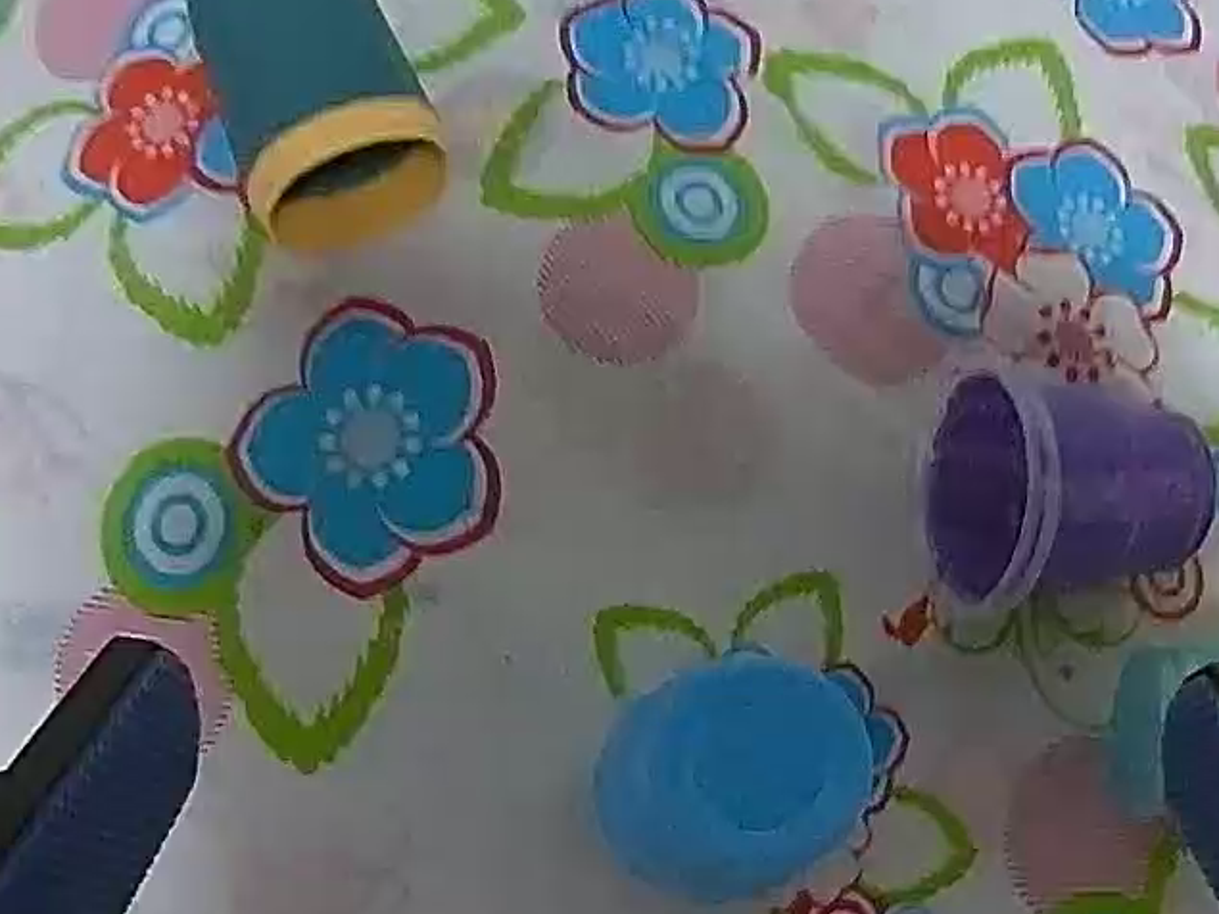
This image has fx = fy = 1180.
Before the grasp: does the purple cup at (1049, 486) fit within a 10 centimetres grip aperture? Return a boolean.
true
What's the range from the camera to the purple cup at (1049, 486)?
30.2 centimetres
